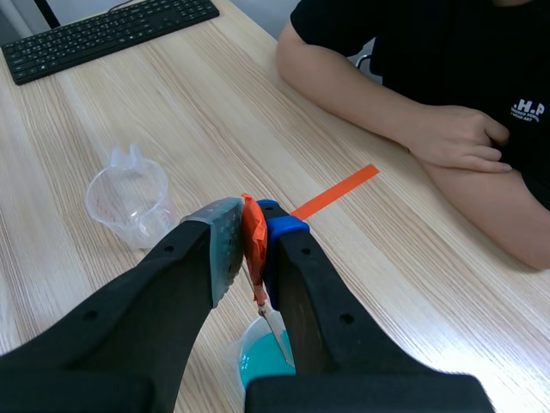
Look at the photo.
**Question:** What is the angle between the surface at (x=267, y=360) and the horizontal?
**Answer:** approximately 6 deg

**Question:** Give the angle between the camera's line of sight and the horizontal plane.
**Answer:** approximately 60 deg

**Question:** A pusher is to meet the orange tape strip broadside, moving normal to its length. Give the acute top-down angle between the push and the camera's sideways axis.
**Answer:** approximately 59 deg

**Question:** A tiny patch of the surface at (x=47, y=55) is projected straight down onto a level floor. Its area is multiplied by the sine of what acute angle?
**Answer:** approximately 87 deg

